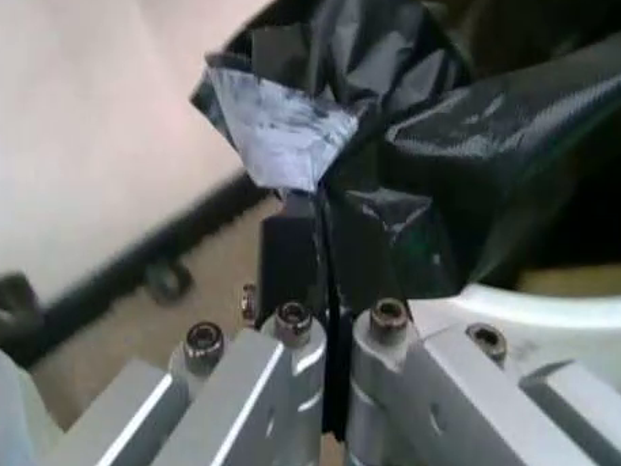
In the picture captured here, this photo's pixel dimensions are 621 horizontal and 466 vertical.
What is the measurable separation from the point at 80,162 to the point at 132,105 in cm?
6.8

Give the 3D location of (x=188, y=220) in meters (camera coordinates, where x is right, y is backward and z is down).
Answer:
(-0.150, -0.531, -0.012)

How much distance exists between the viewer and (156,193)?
49.4 centimetres

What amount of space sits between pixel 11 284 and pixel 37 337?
0.063 meters

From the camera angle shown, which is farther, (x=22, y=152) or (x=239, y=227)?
(x=239, y=227)

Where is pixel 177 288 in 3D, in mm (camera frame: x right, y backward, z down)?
(-158, -517, 49)

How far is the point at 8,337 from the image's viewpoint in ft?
1.540

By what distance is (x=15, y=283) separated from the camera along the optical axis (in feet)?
1.486

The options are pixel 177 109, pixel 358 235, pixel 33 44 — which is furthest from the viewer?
pixel 177 109

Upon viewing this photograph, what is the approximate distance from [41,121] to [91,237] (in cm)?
12.4

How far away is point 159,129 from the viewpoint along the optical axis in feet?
1.487

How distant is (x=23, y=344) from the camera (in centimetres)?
48.4

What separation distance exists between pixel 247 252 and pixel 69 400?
23.3cm

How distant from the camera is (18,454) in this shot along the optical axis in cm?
34.0

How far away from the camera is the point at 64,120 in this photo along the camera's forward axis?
1.288 feet

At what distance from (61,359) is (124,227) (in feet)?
0.454

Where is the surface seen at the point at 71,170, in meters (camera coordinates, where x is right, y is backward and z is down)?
(-0.240, -0.422, -0.047)

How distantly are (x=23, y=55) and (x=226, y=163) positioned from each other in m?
0.234

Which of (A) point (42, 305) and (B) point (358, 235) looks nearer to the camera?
(B) point (358, 235)

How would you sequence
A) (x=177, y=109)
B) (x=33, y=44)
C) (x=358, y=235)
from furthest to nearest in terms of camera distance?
1. (x=177, y=109)
2. (x=33, y=44)
3. (x=358, y=235)

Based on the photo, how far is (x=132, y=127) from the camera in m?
0.433

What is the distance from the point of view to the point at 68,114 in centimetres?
39.2

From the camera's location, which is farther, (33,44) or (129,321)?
(129,321)
